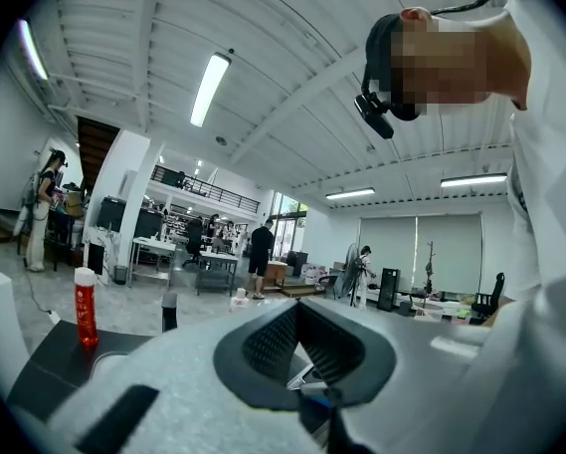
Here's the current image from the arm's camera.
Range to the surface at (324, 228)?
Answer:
about 16ft
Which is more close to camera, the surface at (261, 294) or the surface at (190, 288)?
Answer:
the surface at (190, 288)
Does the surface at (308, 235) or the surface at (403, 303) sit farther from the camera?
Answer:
the surface at (308, 235)
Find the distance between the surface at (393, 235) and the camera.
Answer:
about 12ft
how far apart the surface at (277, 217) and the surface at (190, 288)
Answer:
about 12ft
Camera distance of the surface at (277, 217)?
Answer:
about 18ft
